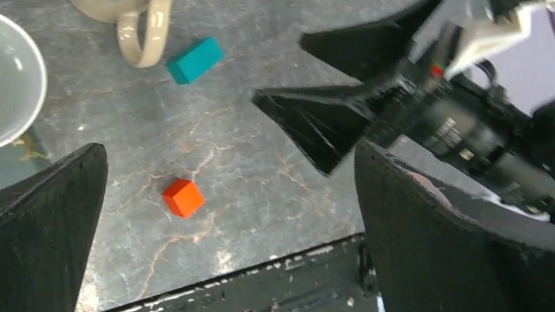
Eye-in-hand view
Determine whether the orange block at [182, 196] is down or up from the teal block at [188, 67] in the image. down
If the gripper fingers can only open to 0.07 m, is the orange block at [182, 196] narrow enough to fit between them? yes
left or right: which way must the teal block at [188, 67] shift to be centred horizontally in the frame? right
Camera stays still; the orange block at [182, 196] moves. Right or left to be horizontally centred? right
